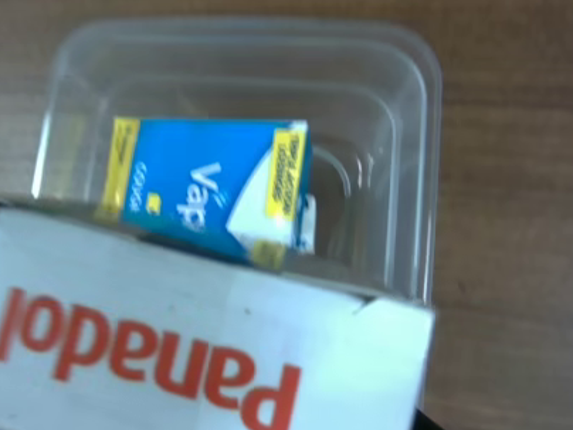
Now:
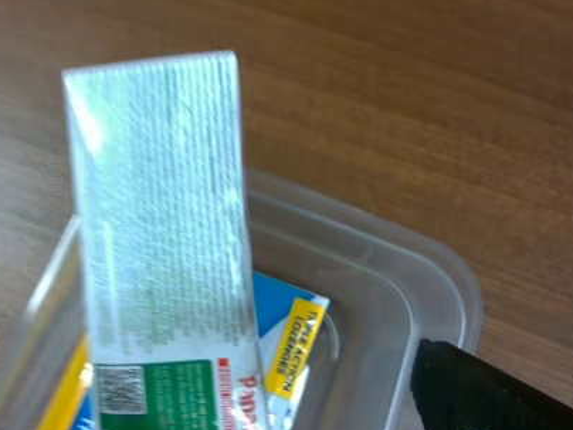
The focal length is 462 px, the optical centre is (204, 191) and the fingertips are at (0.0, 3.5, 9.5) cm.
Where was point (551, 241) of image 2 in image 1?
[545, 13]
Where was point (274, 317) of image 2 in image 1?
[259, 152]
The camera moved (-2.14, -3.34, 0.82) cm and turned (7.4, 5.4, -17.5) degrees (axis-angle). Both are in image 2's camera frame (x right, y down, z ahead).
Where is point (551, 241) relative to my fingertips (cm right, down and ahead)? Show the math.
Same point in image 1: (545, 13)
Lens distortion: small
With the camera's turn undone = (545, 13) rotated by (-7.4, -5.4, 17.5) degrees = (500, 180)
Parallax in y = 180 − 241 = -61 px
Pixels from centre = 180 − 191 = -11 px
Depth = (focal length × move down − pixels from centre × move ahead) / parallax = (462 × (-3.34) − (-11) × 0.82) / (-61) = (-1543.08 − (-9.02)) / (-61) = -1534.06 / (-61) = 25.1 cm
Right of the camera ≈ 19.1 cm
Down from the camera ≈ 2.8 cm
Offset = (right, down, depth) − fingertips = (19.1, 2.8, 25.1) − (0.0, 3.5, 9.5) = (19.1, -0.7, 15.6) cm
Between the fingers? no
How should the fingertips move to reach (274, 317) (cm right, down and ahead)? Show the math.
Same point in image 1: (259, 152)
Lens distortion: small
With the camera's turn undone = (259, 152) rotated by (-7.4, -5.4, 17.5) degrees = (216, 223)
Parallax in y = 223 − 317 = -94 px
Pixels from centre = 223 − 191 = 32 px
Depth = (focal length × move down − pixels from centre × move ahead) / parallax = (462 × (-3.34) − 32 × 0.82) / (-94) = (-1543.08 − 26.24) / (-94) = -1569.32 / (-94) = 16.7 cm
Right of the camera = (x − centre x) × depth / focal length = (274 − 204) × 16.7 / 462 = 2.5 cm
Down from the camera = (y − centre y) × depth / focal length = (317 − 191) × 16.7 / 462 = 4.6 cm
Offset = (right, down, depth) − fingertips = (2.5, 4.6, 16.7) − (0.0, 3.5, 9.5) = (2.5, 1.1, 7.2) cm
Between the fingers? no
